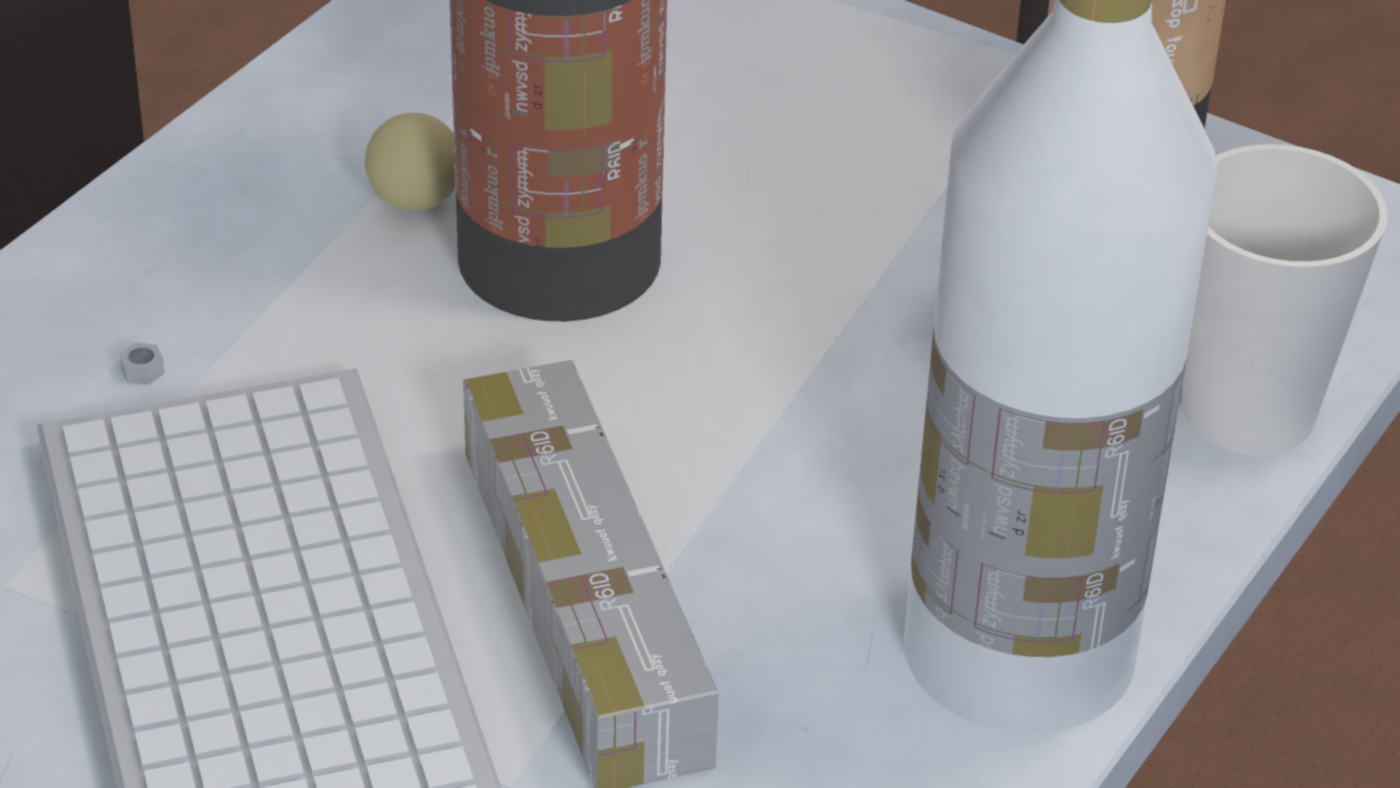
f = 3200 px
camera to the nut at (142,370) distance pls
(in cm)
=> 131
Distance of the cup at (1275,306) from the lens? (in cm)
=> 123
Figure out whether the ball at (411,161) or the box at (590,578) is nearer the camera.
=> box
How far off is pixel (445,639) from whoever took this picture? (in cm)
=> 119
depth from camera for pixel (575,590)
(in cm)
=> 117
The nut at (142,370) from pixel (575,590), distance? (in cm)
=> 24
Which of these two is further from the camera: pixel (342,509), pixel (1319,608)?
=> pixel (1319,608)
